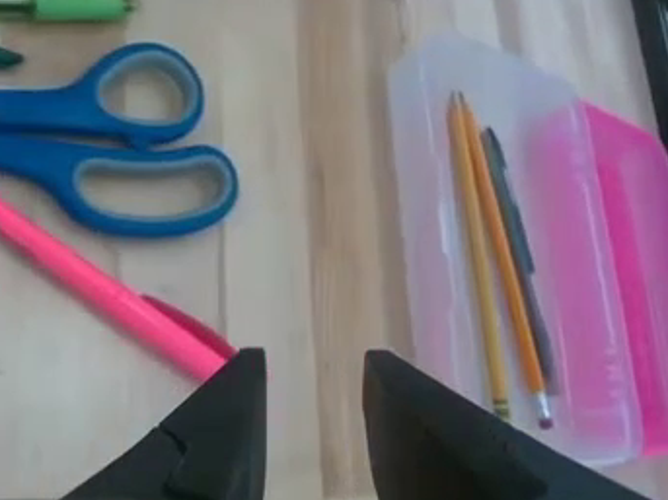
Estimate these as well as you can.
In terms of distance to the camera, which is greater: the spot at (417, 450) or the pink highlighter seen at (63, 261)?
The pink highlighter seen at (63, 261).
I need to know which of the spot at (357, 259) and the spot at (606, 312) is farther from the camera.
The spot at (606, 312).
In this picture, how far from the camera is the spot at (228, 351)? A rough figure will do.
231 mm.
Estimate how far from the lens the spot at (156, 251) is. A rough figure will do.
228 mm.
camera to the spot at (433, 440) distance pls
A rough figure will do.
75 mm.
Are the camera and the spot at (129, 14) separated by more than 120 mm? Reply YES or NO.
YES.
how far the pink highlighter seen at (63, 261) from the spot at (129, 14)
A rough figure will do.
110 mm.
